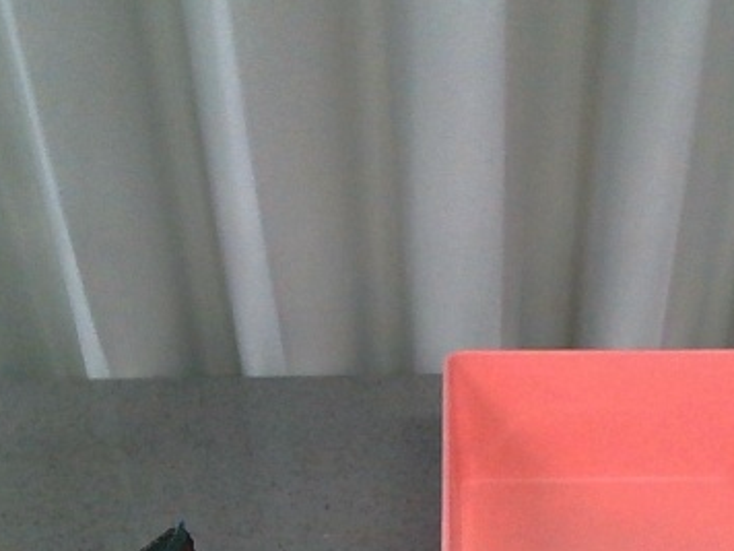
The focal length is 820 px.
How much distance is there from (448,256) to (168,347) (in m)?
0.27

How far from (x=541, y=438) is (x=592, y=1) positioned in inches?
12.81

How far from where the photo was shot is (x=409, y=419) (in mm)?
654

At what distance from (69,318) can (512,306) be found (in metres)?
0.39

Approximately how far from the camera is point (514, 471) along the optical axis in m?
0.57

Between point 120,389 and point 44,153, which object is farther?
point 120,389

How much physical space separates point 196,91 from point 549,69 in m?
0.27

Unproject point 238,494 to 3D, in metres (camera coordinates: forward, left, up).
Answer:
(0.581, 0.091, -0.155)

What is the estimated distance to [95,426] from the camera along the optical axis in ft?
2.22

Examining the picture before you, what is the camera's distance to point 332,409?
26.59 inches

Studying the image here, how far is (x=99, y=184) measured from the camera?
0.69 m

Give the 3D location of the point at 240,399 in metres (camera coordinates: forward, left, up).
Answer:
(0.703, 0.106, -0.106)

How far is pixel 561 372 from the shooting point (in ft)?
1.78

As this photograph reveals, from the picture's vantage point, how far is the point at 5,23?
62.8 centimetres

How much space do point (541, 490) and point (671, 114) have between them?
0.30 metres

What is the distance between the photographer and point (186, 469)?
24.12 inches

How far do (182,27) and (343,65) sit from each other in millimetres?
121

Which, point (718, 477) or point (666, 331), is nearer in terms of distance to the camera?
point (718, 477)

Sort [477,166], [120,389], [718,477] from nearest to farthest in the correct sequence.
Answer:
1. [718,477]
2. [477,166]
3. [120,389]

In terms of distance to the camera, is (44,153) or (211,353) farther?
(211,353)

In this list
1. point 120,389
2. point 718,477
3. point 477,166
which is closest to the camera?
point 718,477

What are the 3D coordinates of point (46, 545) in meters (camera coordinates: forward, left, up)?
(0.546, 0.210, -0.178)

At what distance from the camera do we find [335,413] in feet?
2.20
